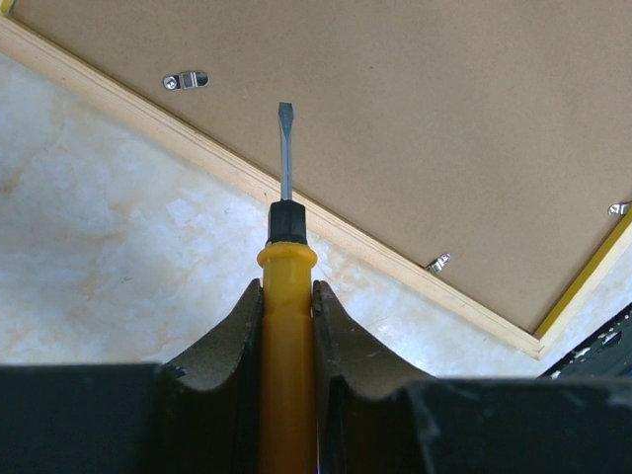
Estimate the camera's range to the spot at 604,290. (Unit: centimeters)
Approx. 38.1 centimeters.
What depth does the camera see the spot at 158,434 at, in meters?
Approx. 0.043 meters.
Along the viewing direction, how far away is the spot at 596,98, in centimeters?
Approx. 30.6 centimeters.
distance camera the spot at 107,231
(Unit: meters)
Approx. 0.244 meters.
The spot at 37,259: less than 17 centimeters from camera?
No.
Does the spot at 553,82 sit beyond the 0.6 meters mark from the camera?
No.
